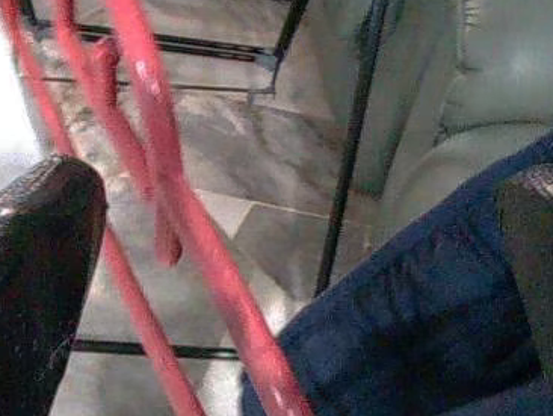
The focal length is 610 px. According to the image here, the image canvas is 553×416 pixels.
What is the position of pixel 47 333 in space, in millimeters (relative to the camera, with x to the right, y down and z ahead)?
(-30, 16, 81)

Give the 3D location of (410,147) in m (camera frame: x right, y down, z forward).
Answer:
(0.187, -0.085, 0.860)

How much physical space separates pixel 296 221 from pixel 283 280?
4.90 inches

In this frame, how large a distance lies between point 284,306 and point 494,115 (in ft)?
1.349

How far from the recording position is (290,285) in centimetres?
94.7

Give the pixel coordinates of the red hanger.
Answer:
(145, 108)

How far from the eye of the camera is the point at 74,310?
95mm

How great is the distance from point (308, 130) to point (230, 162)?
0.200m

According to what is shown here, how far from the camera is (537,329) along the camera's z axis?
98 mm

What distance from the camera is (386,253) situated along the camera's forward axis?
0.240 m

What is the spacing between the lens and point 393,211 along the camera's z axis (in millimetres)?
849

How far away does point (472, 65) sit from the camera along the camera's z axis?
0.692 metres

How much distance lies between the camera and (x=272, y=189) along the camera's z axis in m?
1.073

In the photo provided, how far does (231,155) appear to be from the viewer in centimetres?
111.5

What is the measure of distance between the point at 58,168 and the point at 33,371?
0.030 metres
